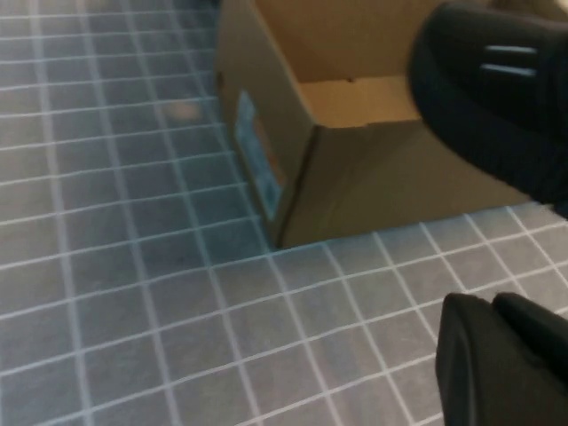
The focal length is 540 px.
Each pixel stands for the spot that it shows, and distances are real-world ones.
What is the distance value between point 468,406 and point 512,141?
0.181 meters

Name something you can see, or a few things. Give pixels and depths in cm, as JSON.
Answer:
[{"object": "shoe", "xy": [507, 115], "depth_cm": 22.7}, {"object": "box", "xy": [355, 177], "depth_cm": 38.4}]

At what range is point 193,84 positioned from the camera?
0.549 m

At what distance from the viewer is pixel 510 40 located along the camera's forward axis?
9.31 inches

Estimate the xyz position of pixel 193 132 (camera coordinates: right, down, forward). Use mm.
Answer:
(-81, -86, 504)

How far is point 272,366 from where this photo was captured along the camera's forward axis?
36.8 cm

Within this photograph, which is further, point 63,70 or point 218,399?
point 63,70

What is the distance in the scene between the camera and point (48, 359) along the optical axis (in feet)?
1.135

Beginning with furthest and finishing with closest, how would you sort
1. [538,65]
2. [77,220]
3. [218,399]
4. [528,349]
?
[77,220]
[218,399]
[538,65]
[528,349]

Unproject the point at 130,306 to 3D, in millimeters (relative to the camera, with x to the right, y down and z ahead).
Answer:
(-105, 57, 378)

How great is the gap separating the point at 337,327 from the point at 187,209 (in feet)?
0.510

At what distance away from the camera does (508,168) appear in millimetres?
233

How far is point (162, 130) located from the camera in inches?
19.58

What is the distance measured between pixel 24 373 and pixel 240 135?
0.254 m

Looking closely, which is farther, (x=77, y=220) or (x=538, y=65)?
(x=77, y=220)

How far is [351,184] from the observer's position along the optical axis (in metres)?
0.389

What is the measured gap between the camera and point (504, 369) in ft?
0.267

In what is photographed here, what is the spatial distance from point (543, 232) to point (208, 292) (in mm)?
312
